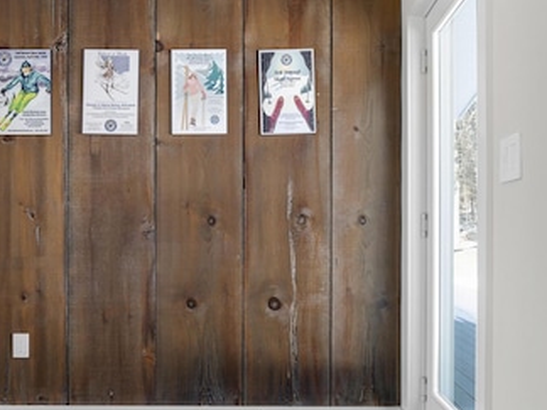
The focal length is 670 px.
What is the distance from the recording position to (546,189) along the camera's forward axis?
1380 millimetres

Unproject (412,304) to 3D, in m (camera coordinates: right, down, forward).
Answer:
(0.60, 0.43, 2.87)

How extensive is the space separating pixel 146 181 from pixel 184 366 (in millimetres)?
877

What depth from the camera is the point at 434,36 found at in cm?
286

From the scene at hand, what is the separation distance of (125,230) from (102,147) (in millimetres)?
397

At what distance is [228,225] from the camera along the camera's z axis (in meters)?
3.06

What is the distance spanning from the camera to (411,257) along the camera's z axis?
2.90 m

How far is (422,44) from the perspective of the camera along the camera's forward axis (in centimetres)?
299

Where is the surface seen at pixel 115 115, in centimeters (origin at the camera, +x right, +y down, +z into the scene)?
(-73, -41, 309)

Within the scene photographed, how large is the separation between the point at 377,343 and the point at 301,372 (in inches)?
14.8

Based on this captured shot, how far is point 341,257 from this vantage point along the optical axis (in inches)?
120

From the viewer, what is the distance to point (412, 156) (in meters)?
2.94

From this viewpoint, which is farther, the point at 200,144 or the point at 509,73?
the point at 200,144

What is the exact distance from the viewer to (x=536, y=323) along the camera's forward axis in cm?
142

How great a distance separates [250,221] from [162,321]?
62 cm

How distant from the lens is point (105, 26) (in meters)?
3.13

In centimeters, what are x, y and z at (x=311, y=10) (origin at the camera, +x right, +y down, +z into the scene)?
(17, -89, 313)

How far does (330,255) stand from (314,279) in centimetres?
13

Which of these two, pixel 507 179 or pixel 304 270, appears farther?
pixel 304 270

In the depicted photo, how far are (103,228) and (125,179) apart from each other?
0.25 metres
